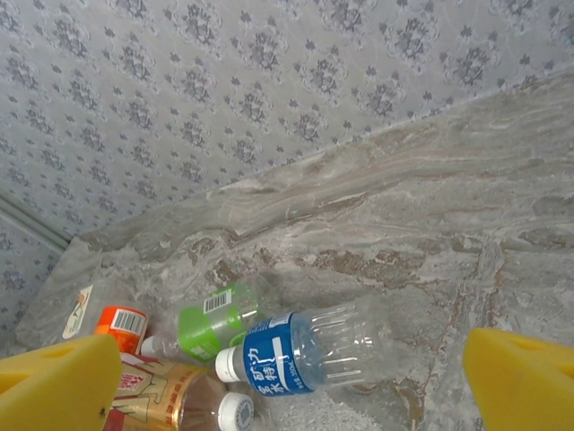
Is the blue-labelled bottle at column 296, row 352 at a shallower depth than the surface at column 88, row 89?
yep
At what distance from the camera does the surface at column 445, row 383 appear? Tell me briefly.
Approximately 26.4 centimeters.
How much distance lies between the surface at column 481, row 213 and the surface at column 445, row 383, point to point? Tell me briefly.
Just about 16.6 centimeters.
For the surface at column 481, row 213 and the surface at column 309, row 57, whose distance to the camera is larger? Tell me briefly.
The more distant is the surface at column 309, row 57.
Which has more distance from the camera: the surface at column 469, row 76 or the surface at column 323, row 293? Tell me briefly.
It's the surface at column 469, row 76.
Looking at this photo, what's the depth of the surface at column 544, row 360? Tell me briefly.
About 7.1 centimeters.
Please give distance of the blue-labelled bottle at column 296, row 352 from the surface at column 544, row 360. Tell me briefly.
22.5 centimeters
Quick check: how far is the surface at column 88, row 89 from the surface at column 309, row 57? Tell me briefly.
Estimated: 33.8 centimeters.
